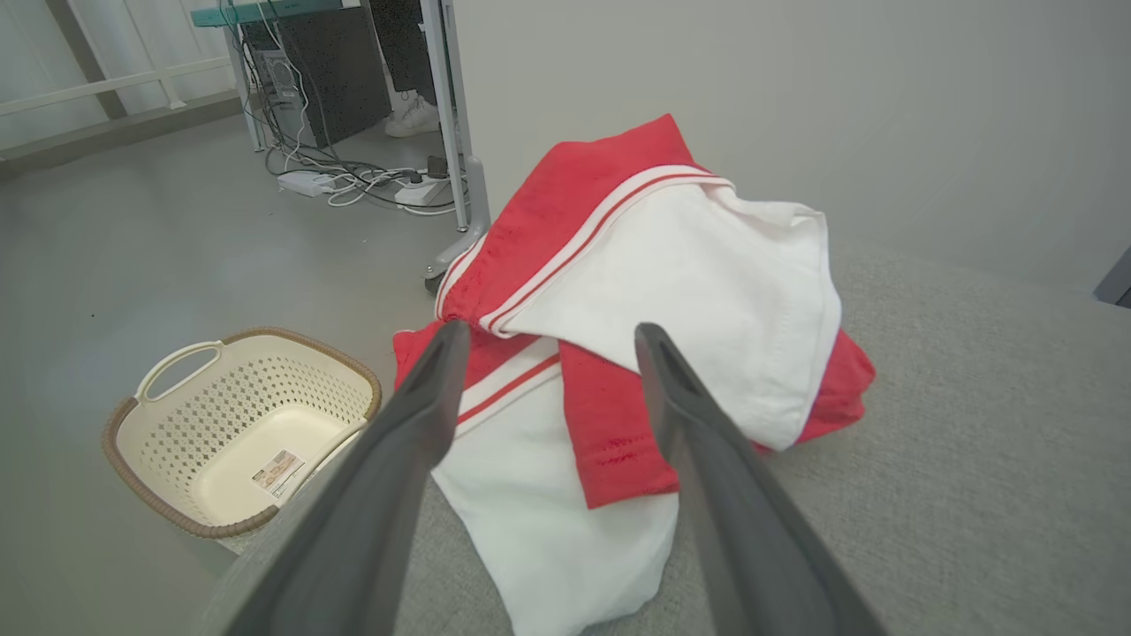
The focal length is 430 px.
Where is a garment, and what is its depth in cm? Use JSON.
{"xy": [654, 291], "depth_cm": 17.5}
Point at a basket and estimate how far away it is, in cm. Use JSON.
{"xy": [238, 432], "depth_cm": 64.2}
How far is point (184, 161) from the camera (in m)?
1.729
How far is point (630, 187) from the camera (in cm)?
20.9
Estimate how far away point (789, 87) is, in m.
0.561
